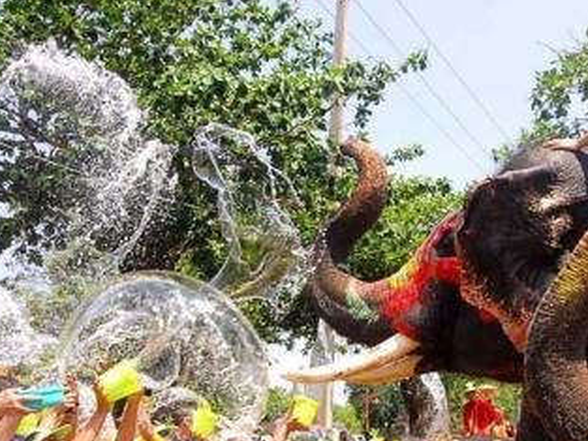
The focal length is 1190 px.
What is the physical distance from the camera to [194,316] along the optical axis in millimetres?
8451

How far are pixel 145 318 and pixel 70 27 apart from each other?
5431 millimetres

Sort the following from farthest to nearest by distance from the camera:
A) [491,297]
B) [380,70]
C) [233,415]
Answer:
[380,70] → [233,415] → [491,297]

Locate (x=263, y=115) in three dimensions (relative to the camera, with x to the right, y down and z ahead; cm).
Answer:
(-34, -120, 1369)

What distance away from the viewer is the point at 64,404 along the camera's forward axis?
5112 mm

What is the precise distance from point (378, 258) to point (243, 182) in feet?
12.2

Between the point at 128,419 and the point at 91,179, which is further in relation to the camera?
the point at 91,179

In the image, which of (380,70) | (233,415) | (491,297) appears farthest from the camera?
(380,70)

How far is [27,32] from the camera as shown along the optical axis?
1336 cm

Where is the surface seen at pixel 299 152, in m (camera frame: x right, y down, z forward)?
(0.07, -0.78, 13.87)

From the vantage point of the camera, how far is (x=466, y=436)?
1409 cm

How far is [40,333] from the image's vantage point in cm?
1183

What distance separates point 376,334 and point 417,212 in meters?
11.7

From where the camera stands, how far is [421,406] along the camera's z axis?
931 inches

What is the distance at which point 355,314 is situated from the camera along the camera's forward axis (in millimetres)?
5897

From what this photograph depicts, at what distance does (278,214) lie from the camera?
1294 cm

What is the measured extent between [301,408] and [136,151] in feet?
21.7

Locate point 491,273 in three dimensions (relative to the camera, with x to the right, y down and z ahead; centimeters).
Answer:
(84, 22, 501)

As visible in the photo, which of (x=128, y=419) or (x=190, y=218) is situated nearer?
(x=128, y=419)

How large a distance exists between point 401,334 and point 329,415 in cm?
1130

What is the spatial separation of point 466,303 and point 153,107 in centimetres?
810

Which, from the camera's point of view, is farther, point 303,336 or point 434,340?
point 303,336

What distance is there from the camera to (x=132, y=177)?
1254 centimetres
